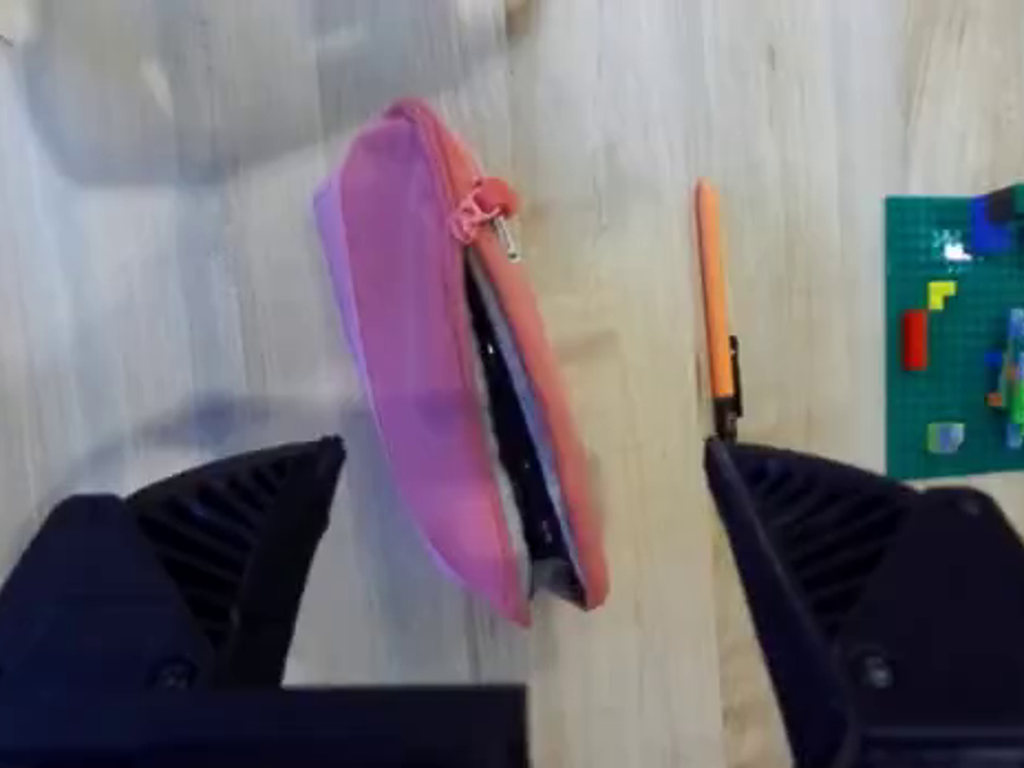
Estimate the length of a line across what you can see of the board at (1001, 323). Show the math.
Physical span ≈ 16.3 cm
Edges: (1001, 191), (1003, 471)
Span in the image = √((1003 - 1001)² + (471 - 191)²) = 280 px
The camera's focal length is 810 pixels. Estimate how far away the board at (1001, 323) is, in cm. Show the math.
Distance from the camera = focal length × physical span / span in the image = 810 × 16.3 / 280 = 47.2 cm
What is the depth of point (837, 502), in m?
0.150
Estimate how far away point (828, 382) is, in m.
0.448
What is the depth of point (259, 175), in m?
0.368
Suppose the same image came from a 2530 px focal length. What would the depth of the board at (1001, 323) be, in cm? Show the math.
Distance from the camera = focal length × physical span / span in the image = 2530 × 16.3 / 280 = 147.3 cm
